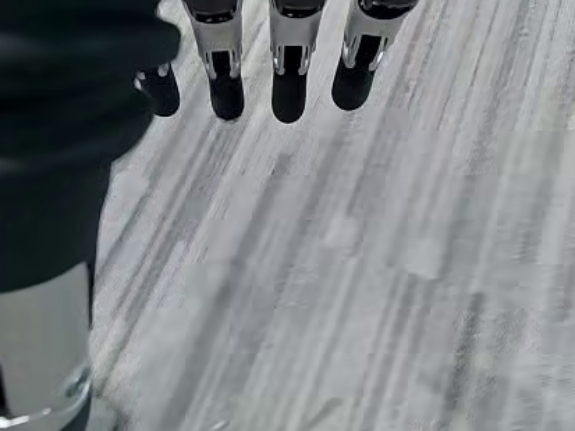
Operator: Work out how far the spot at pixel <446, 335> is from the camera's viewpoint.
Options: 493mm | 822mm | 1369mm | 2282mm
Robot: 493mm
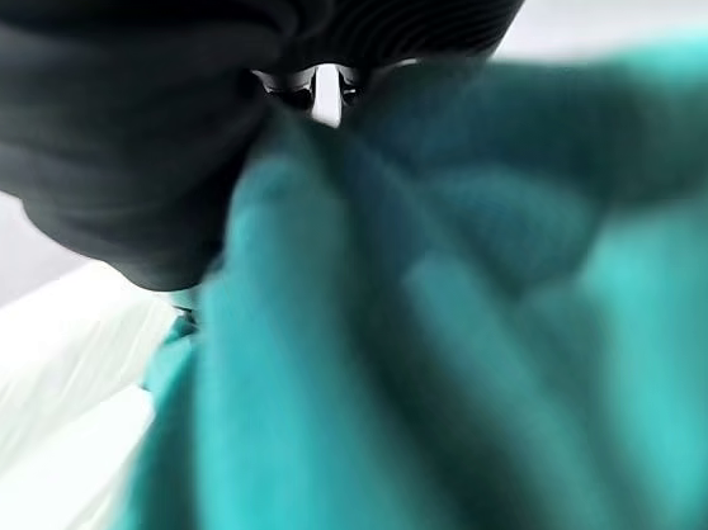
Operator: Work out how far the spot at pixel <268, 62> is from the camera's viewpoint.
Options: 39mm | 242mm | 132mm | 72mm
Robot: 72mm
